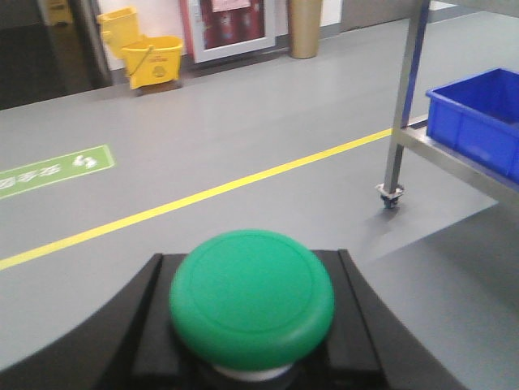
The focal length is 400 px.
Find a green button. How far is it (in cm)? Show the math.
Position in the image: (251, 296)
Edges: (169, 300), (333, 300)
Apparent span = 333 - 169 = 164 px
Actual span ≈ 3.8 cm
Depth = focal length * actual span / apparent span = 400 * 3.8 / 164 = 9.3 cm
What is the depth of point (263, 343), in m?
0.08
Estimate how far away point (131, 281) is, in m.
0.11
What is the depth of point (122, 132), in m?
2.44
